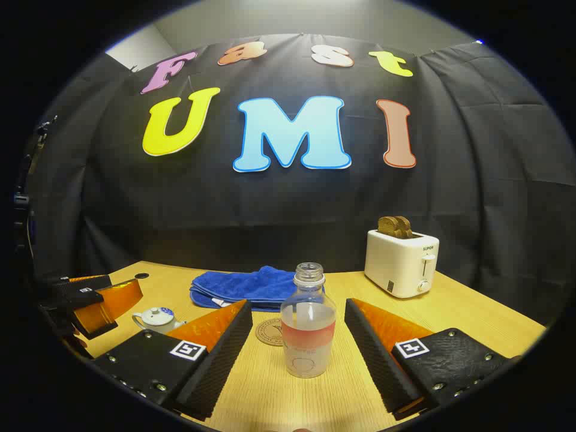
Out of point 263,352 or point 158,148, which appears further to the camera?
point 158,148

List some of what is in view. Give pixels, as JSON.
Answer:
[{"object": "uncapped water bottle", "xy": [308, 326]}]

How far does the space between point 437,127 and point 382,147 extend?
12.45 inches

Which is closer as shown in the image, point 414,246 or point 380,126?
point 414,246

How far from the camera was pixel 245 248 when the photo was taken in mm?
562

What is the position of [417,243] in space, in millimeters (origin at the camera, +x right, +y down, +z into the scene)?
(268, 63, 331)

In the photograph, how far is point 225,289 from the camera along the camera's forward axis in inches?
15.75

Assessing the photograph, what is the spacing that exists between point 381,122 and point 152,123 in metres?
0.839

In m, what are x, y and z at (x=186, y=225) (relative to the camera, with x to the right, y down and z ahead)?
(-0.332, 0.034, 0.565)

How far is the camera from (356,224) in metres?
0.541

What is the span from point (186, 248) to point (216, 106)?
0.557m

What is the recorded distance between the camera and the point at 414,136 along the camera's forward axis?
1.676 ft

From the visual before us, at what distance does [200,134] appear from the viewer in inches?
20.86

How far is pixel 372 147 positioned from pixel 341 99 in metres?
0.216

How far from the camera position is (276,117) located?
1.708 ft

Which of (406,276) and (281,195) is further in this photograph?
(281,195)

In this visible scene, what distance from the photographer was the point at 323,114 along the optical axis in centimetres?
51.6

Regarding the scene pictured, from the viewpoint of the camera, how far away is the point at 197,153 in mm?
537
